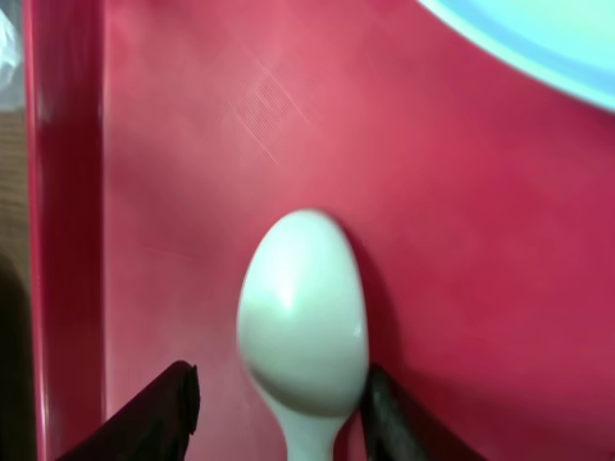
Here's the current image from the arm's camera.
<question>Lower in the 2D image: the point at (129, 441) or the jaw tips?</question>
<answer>The point at (129, 441) is lower in the 2D image.</answer>
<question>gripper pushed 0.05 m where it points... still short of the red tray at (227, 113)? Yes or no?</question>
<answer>no</answer>
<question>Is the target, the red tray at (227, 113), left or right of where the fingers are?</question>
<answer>Pretty sure it's left.</answer>
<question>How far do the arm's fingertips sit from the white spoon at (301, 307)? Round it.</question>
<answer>Estimated at 0.02 m.</answer>
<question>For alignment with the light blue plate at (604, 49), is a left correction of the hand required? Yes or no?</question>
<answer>no</answer>
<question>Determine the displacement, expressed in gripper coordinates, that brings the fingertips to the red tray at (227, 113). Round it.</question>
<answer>You'd move 0.01 m left, 0.05 m up and 0.04 m forward.</answer>
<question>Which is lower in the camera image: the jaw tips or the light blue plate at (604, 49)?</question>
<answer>In the camera image, the jaw tips appear lower than the light blue plate at (604, 49).</answer>
